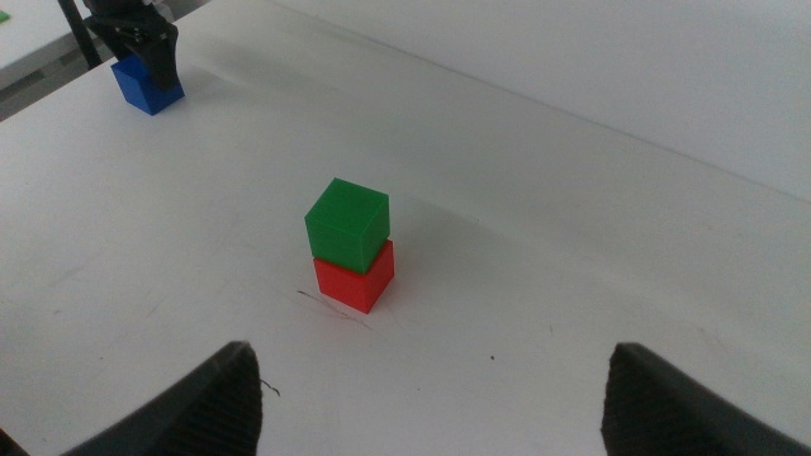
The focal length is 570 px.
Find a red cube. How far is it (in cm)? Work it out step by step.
Location: (350, 286)
Opposite edges: (320, 291), (393, 273)
Size in the image = √((393 - 320)² + (291 - 273)²) = 75 px
Real size ≈ 6.8 cm
Distance = focal length · real size / size in the image = 570 · 6.8 / 75 = 51.7 cm
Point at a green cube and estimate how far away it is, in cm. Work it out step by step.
Location: (347, 215)
Opposite edges: (334, 262), (361, 186)
Size in the image = √((361 - 334)² + (262 - 186)²) = 81 px
Real size ≈ 6.8 cm
Distance = focal length · real size / size in the image = 570 · 6.8 / 81 = 47.9 cm
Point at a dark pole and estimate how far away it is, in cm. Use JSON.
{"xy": [74, 20], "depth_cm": 74.8}
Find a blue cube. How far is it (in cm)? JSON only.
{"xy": [142, 93], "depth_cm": 66.1}
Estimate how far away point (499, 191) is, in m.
0.611
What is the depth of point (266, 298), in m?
0.524
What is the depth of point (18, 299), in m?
0.525
